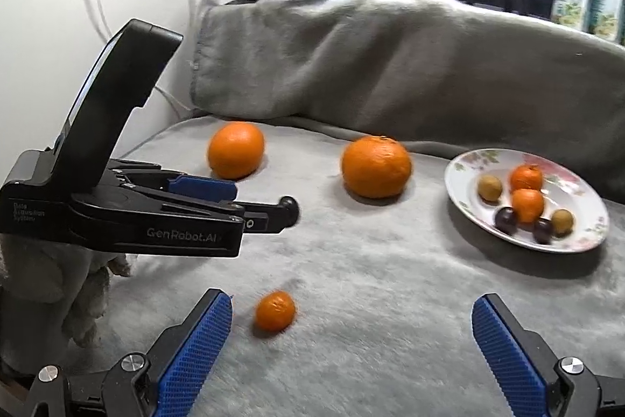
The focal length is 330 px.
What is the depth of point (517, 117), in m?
0.355
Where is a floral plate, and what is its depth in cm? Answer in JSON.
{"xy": [587, 237], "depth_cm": 24.6}
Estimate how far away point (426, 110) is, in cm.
39.6
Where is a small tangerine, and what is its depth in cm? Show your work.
Position in the image: (273, 311)
Edge pixels: (263, 298), (287, 326)
Size in pixels = sqrt((287 - 263)**2 + (326 - 298)**2) = 37 px
Actual size ~ 2.4 cm
Depth = focal length * actual size / size in pixels = 330 * 2.4 / 37 = 21.4 cm
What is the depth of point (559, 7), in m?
0.390
